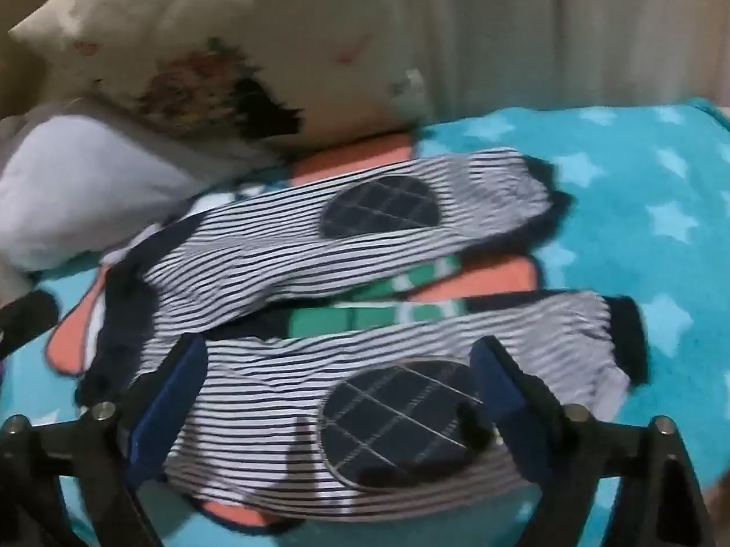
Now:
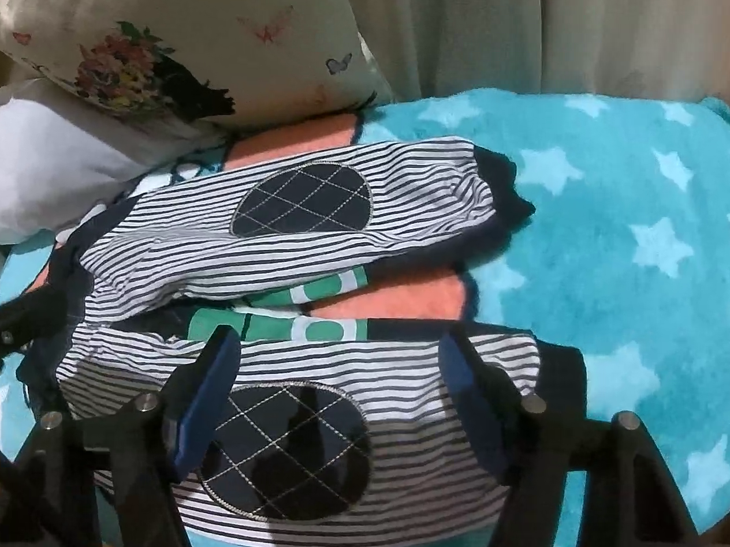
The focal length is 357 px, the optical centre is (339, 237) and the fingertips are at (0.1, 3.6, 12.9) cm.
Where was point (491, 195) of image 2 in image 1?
[545, 191]
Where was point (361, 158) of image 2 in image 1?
[425, 169]
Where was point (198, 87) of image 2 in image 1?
[271, 107]
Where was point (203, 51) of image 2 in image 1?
[287, 71]
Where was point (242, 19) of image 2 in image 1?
[327, 45]
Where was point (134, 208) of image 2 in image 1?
[203, 223]
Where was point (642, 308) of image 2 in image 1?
[667, 265]
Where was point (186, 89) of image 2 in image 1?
[259, 107]
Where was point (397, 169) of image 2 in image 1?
[459, 177]
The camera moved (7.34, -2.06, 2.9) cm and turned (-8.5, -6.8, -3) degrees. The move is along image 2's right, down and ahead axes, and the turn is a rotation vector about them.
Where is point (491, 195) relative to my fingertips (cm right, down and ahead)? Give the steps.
Same point in image 1: (545, 191)
Lens distortion: too large to triangulate
Depth by eye ≈ 22.1 cm
Right of the camera ≈ 10.1 cm
Down from the camera ≈ -2.8 cm
From the fingertips = (right, down, depth) - fingertips = (10.1, -2.8, 22.1) - (0.1, 3.6, 12.9) = (10.0, -6.4, 9.2) cm
Would the fingertips close on that exact spot? no
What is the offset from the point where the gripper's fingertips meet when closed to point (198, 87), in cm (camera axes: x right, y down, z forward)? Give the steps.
Same point in image 1: (271, 107)
Lens distortion: too large to triangulate
Depth by eye ≈ 26.2 cm
Right of the camera ≈ -11.8 cm
Down from the camera ≈ -12.5 cm
From the fingertips = (right, down, depth) - fingertips = (-11.8, -12.5, 26.2) - (0.1, 3.6, 12.9) = (-11.9, -16.1, 13.3) cm
Would the fingertips close on that exact spot? no
